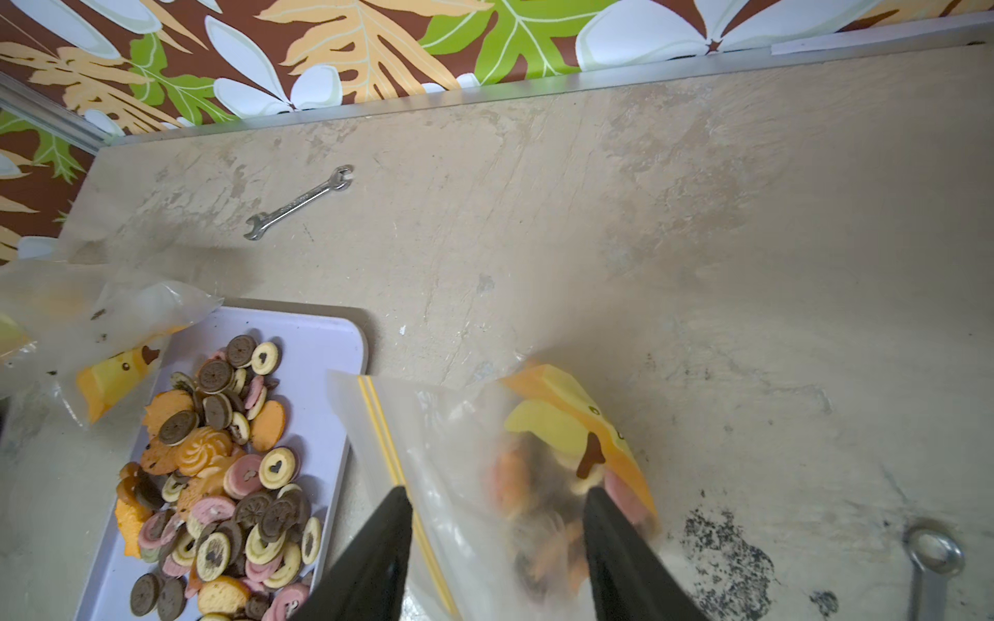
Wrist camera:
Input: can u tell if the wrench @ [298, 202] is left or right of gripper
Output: Left
